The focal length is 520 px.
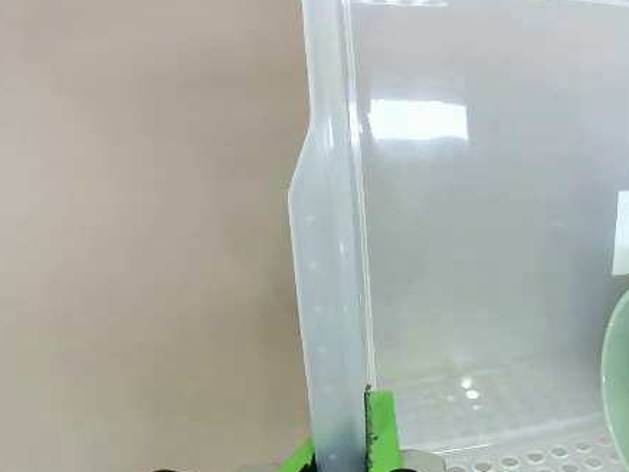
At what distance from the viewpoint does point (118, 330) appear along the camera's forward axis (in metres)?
0.264

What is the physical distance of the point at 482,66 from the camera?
200 millimetres

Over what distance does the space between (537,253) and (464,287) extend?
37 millimetres

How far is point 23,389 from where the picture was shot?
288mm

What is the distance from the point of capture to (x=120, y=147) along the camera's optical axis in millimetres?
238

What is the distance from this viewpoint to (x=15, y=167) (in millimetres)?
250

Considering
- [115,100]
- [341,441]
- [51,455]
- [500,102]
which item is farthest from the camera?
[51,455]

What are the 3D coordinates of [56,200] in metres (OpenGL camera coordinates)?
(-0.135, 0.020, -0.251)

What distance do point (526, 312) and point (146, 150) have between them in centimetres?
19.5

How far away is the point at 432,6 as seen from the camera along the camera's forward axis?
0.197 metres

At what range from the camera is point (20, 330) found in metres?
0.276

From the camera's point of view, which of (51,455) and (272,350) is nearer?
(272,350)

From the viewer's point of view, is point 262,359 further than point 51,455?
No

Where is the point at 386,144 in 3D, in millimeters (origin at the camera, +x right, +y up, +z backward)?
(30, 39, -215)

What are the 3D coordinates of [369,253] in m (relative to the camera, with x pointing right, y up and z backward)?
(0.024, -0.008, -0.228)

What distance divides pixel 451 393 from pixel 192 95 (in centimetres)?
18.8

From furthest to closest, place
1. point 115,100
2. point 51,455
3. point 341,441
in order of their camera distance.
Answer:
point 51,455
point 115,100
point 341,441

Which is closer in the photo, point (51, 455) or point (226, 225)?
point (226, 225)

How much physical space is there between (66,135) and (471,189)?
0.196 meters

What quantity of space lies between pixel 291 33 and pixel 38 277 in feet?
0.615

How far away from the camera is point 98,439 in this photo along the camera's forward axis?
0.943 ft

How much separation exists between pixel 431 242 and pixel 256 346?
0.324 ft

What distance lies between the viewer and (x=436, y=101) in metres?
0.208
